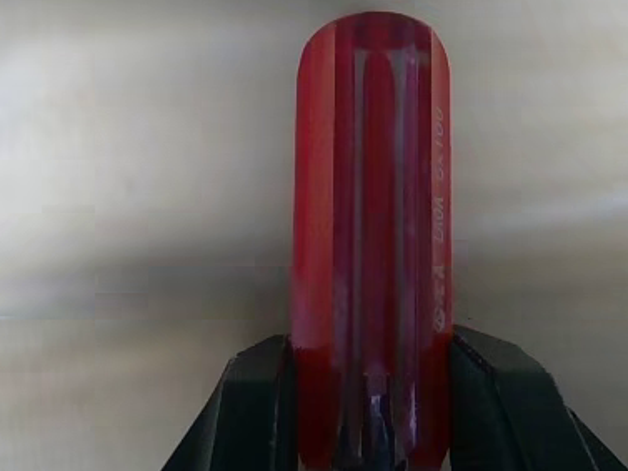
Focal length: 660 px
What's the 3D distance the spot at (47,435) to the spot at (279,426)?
Roughly 4.6 cm.
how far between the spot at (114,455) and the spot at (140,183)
Roughly 4.5 cm.
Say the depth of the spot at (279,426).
Roughly 7.7 cm.
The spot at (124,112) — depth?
Roughly 11.5 cm.
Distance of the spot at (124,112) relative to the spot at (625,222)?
Roughly 9.2 cm.
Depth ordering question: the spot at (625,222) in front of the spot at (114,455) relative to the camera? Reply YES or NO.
NO.
